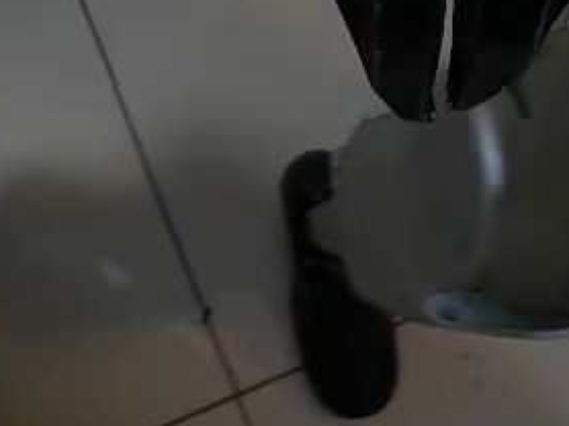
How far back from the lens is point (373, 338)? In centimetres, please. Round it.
56 centimetres
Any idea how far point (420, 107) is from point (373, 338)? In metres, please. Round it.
0.47 metres
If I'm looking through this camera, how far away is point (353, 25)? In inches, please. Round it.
3 inches
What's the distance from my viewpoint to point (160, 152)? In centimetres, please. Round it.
57 centimetres
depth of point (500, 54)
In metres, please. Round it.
0.09 metres
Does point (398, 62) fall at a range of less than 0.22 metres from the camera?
yes
